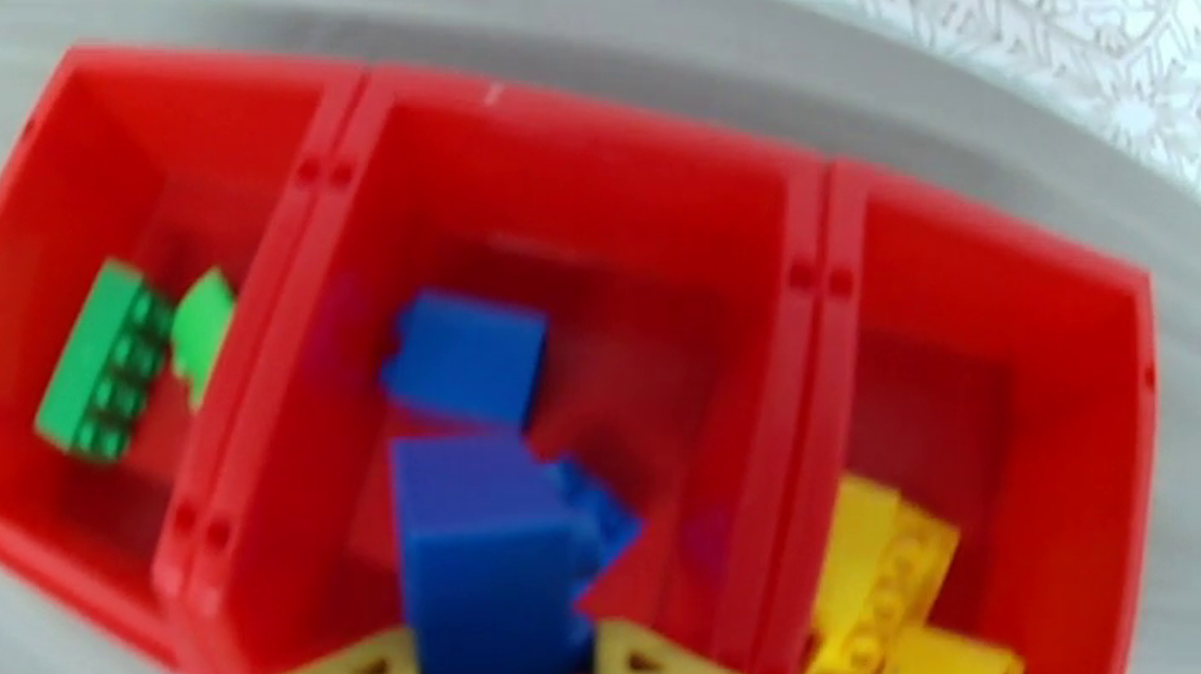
Judging by the image, how wide do you think the blue lego seen at [467, 358] is?
1) 2.1 centimetres
2) 6.8 centimetres
3) 12.1 centimetres
4) 3.8 centimetres
4)
How far off is the blue lego seen at [467, 358] from whoever took this picture?
1) 41.6 centimetres
2) 19.7 centimetres
2)
I want to know how far the green lego seen at [106, 370] is from the camera.
1) 13.1 centimetres
2) 20.9 centimetres
2)
